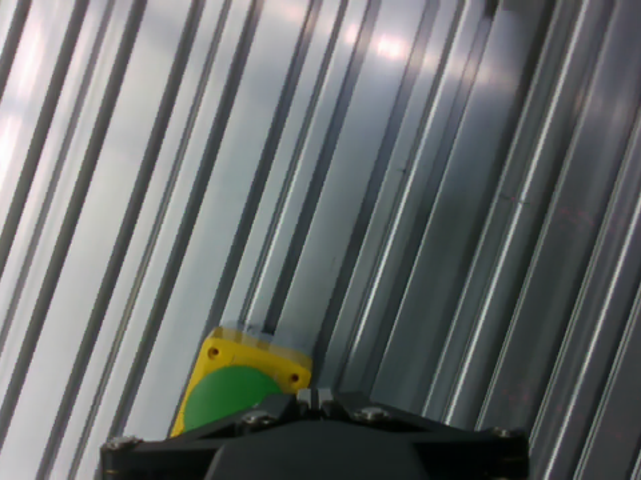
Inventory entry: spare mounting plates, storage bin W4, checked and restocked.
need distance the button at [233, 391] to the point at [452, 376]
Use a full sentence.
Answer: Measured in 3D, the distance from the button at [233, 391] to the point at [452, 376] is 17.8 cm.
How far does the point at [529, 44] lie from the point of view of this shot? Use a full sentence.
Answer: The picture puts the point at [529, 44] at a depth of 43.3 cm.
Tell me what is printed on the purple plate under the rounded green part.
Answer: The plate is yellow, not purple.
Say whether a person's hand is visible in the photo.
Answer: No, no hand is visible.
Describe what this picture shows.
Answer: A dark gripper is in front of a grooved, silvery metal surface, with a rounded green part on a yellow plate partly hidden behind it.
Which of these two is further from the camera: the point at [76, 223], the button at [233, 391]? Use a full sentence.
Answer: Between the point at [76, 223] and the button at [233, 391], the more distant from the lens is the point at [76, 223].
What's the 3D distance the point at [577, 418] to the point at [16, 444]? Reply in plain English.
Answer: Straight-line distance, the point at [577, 418] to the point at [16, 444]: 39.6 cm.
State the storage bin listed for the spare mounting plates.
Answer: Bin W4
